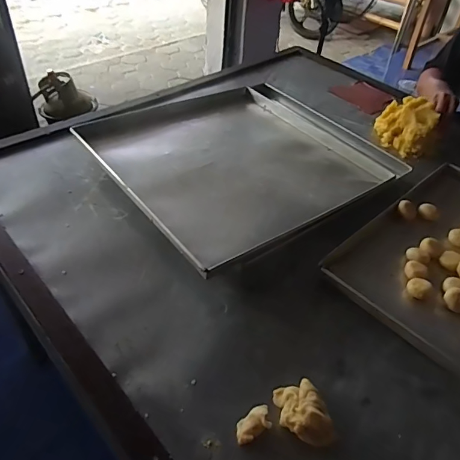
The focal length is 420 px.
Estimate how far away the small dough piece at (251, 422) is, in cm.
53.5
